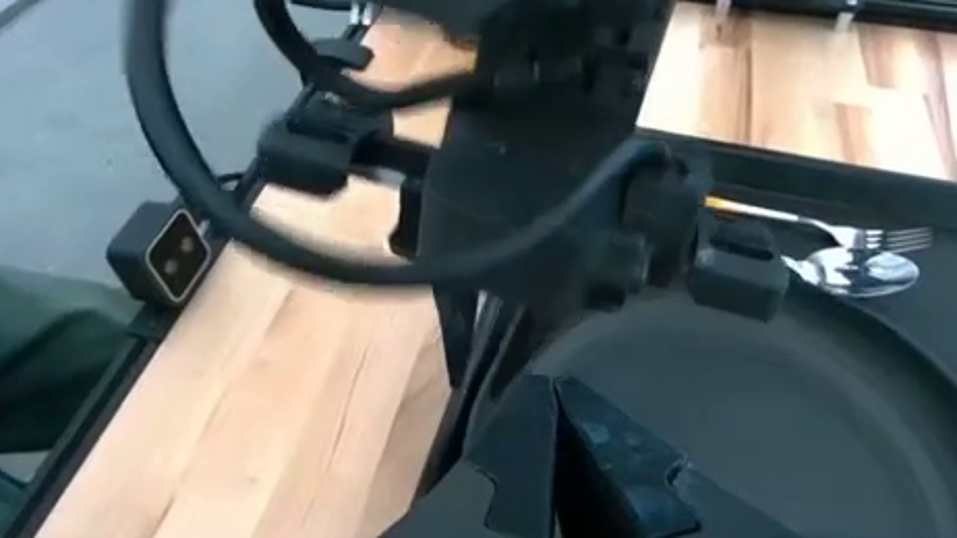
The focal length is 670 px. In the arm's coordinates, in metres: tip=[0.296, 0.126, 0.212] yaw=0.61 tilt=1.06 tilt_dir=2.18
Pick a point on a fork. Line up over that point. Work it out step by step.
Fork: pixel (904, 238)
Spot straight below the gripper: below the image
Gap right in the image ≈ 0.259 m
Gap up in the image ≈ 0.252 m
Image right, in the arm's axes = (cos(yaw), sin(yaw)) = (cos(0.61), sin(0.61)) = (0.820, 0.573)
Image up, in the arm's axes = (-sin(yaw), cos(yaw)) = (-0.573, 0.820)
Move = gap right × image right + gap up × image up = 0.259 × (0.820, 0.573) + 0.252 × (-0.573, 0.820) = (0.068, 0.355) m
Target = tip + move = (0.296, 0.126) + (0.068, 0.355) = (0.364, 0.481) m
Distance to move = √(0.068² + 0.355²) = 0.361 m
Lined up to begin with (within 0.02 m)? 0.361 ≥ 0.02, so no
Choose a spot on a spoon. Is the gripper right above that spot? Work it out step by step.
Spoon: pixel (850, 276)
Spot straight below the gripper: below the image
Gap right in the image ≈ 0.207 m
Gap up in the image ≈ 0.213 m
Image right, in the arm's axes = (cos(yaw), sin(yaw)) = (cos(0.61), sin(0.61)) = (0.820, 0.573)
Image up, in the arm's axes = (-sin(yaw), cos(yaw)) = (-0.573, 0.820)
Move = gap right × image right + gap up × image up = 0.207 × (0.820, 0.573) + 0.213 × (-0.573, 0.820) = (0.048, 0.293) m
Target = tip + move = (0.296, 0.126) + (0.048, 0.293) = (0.344, 0.419) m
Distance to move = √(0.048² + 0.293²) = 0.297 m
Lined up (within 0.02 m)? 0.297 ≥ 0.02, so no
